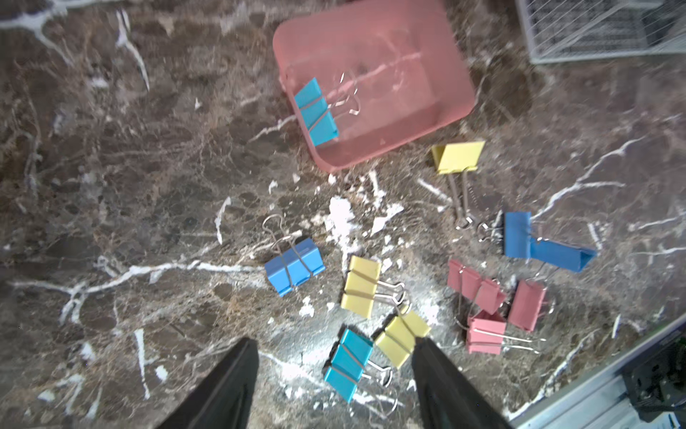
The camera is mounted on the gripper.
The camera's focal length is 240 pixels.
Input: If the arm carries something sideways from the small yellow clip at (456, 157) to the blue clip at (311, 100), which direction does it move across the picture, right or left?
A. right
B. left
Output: B
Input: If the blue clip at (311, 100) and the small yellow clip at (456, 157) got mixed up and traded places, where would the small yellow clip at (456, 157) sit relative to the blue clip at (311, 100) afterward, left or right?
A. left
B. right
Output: A
